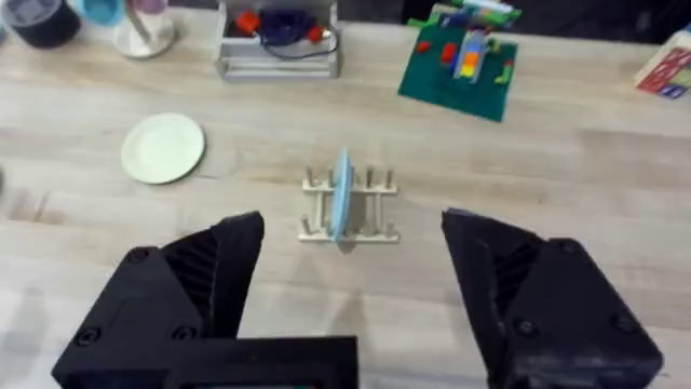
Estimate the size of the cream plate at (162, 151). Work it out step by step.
Physical size ≈ 11.8 cm
Opposite edges: (122, 148), (203, 148)
Apparent size = 203 - 122 = 81 px
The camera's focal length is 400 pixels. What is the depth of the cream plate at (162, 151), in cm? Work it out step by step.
Depth = focal length × physical size / apparent size = 400 × 11.8 / 81 = 58.3 cm
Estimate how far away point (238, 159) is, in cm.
56.3
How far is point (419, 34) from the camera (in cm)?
65.5
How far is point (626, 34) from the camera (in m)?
1.50
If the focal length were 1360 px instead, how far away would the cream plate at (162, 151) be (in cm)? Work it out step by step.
Depth = focal length × physical size / apparent size = 1360 × 11.8 / 81 = 198.1 cm
